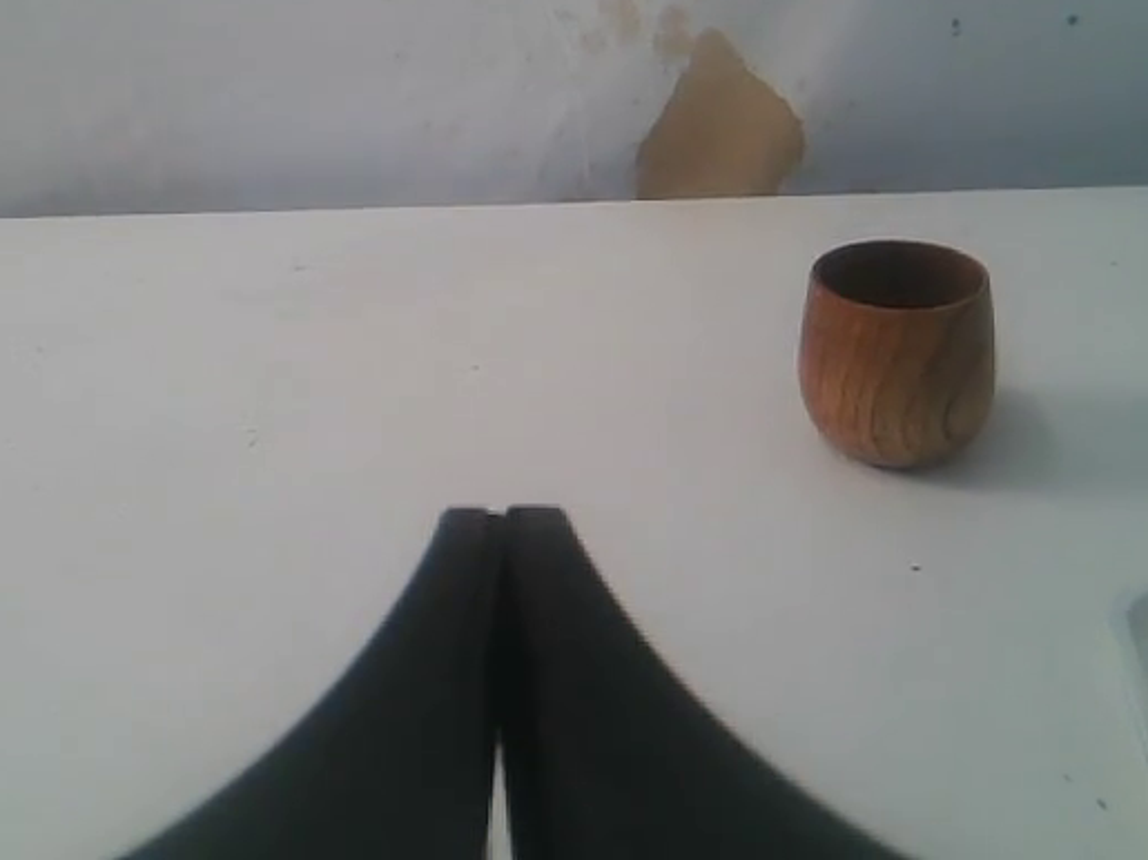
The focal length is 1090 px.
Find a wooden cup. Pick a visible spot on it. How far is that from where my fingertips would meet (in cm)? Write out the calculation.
Where the fingertips would meet: at (501, 568), depth ≈ 12.0 cm
Wooden cup: at (897, 335), depth ≈ 41.5 cm
Forward = object depth − fingertip depth = 41.5 − 12.0 = 29.5 cm
Right of the fingertips ≈ 15.3 cm
Down from the fingertips ≈ -1.0 cm
Distance = √(forward² + right² + down²) = √(29.5² + 15.3² + (-1.0)²) = 33.2 cm
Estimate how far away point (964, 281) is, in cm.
44.5
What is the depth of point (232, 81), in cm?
79.4
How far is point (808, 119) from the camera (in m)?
0.75
